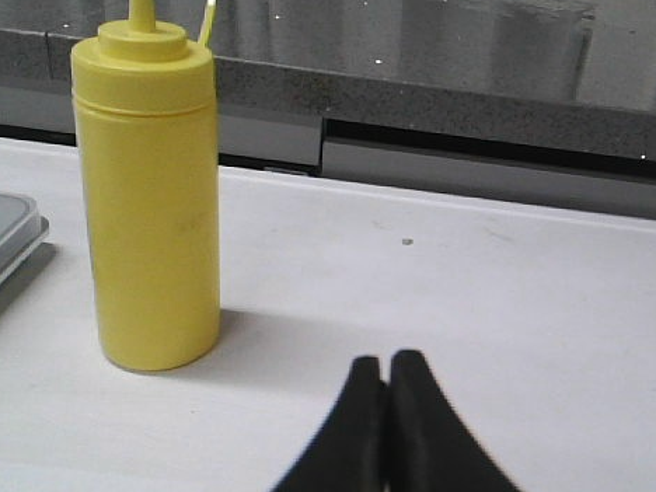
Prompt: what's the in-plane offset to the yellow bottle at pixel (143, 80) from the tool tip's line
a. left by 106 millimeters, then up by 23 millimeters
b. right by 106 millimeters, then up by 23 millimeters
c. right by 106 millimeters, then down by 23 millimeters
d. left by 106 millimeters, then down by 23 millimeters
Response: a. left by 106 millimeters, then up by 23 millimeters

